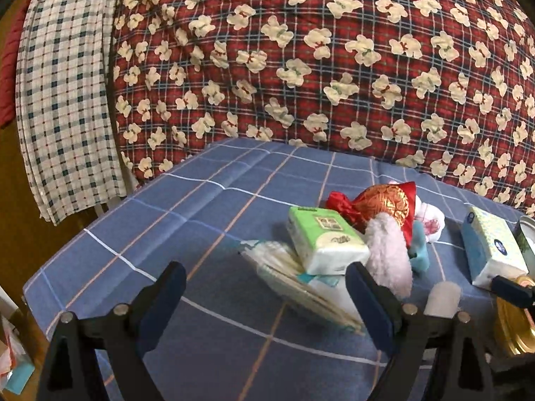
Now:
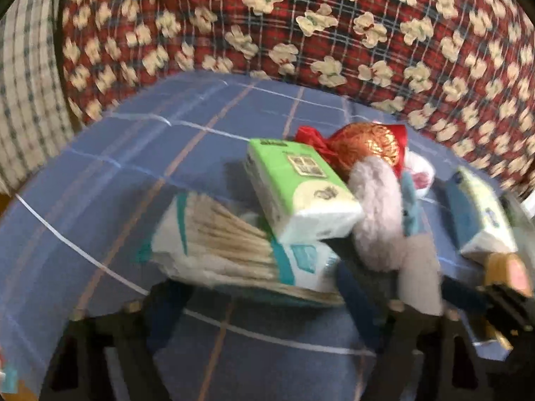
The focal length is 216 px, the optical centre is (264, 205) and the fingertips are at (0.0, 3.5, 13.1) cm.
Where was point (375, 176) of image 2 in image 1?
[382, 228]
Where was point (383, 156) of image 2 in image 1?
[396, 210]
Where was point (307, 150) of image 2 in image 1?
[331, 213]
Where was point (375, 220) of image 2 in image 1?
[381, 259]
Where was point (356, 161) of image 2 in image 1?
[371, 218]
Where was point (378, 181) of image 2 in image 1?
[384, 231]
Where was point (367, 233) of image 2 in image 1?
[376, 270]
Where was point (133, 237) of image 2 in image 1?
[201, 274]
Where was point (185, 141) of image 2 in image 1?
[238, 204]
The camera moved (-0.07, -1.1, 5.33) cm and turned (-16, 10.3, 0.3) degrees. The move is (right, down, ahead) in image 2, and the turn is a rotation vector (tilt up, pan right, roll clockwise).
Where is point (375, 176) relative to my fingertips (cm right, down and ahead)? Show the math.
In image 1: (382, 228)
Lens distortion: too large to triangulate
Depth by eye: about 12.3 cm
Right of the camera: about 7.0 cm
Down from the camera: about -1.8 cm
Offset = (right, down, depth) - fingertips = (7.0, -1.8, 12.3) - (0.0, 3.5, 13.1) = (7.0, -5.3, -0.8) cm
Would the fingertips close on that exact spot? no
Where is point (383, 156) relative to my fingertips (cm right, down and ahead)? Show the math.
In image 1: (396, 210)
Lens distortion: too large to triangulate
Depth by eye: about 17.3 cm
Right of the camera: about 10.8 cm
Down from the camera: about -4.5 cm
Offset = (right, down, depth) - fingertips = (10.8, -4.5, 17.3) - (0.0, 3.5, 13.1) = (10.8, -8.0, 4.2) cm
Would the fingertips close on that exact spot? no
